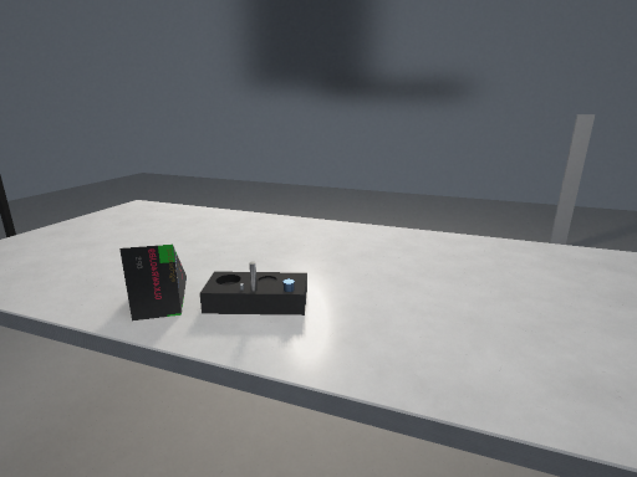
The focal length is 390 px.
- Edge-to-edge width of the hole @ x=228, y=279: 3.7 cm
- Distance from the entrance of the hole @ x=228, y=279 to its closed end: 1.3 cm
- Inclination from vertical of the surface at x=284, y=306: 0°
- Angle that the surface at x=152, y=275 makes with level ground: 90°
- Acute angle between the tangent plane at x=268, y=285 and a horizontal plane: 4°
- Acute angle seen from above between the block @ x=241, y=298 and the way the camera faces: 89°
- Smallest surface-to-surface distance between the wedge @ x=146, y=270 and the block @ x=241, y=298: 2.8 cm
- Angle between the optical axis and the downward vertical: 71°
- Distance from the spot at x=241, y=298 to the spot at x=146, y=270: 13.3 cm
